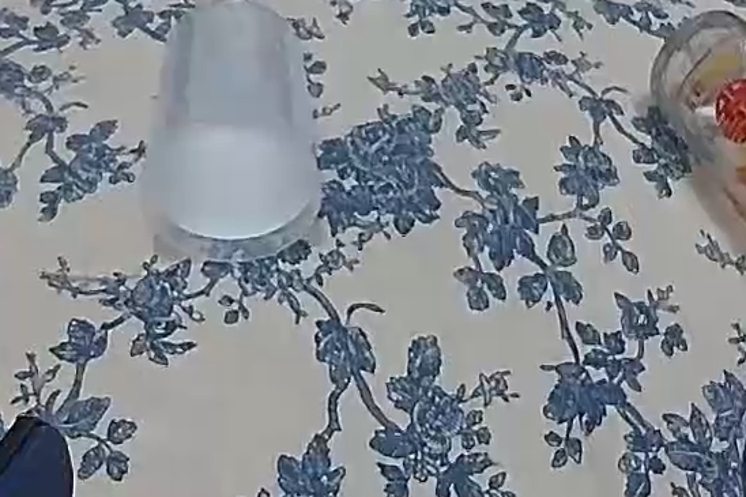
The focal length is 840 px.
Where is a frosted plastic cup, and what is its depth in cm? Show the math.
Position in the image: (233, 176)
Endpoints: (154, 127), (315, 127)
Span in the image = 315 - 154 = 161 px
Physical span ≈ 5.2 cm
Distance from the camera = focal length * physical span / span in the image = 840 * 5.2 / 161 = 27.1 cm
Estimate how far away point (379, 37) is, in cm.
38.2
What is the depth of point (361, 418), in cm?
23.9
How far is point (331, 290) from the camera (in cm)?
27.4
